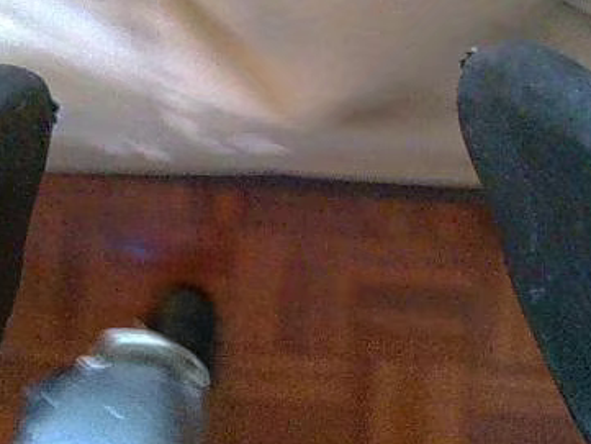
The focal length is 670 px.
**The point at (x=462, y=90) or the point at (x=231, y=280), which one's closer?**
The point at (x=462, y=90)

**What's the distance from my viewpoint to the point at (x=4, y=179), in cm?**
7.5 centimeters

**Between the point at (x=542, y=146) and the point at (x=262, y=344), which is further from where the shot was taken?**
The point at (x=262, y=344)

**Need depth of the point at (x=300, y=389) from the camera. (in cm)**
69.3 centimeters

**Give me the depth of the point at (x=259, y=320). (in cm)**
68.5 centimeters

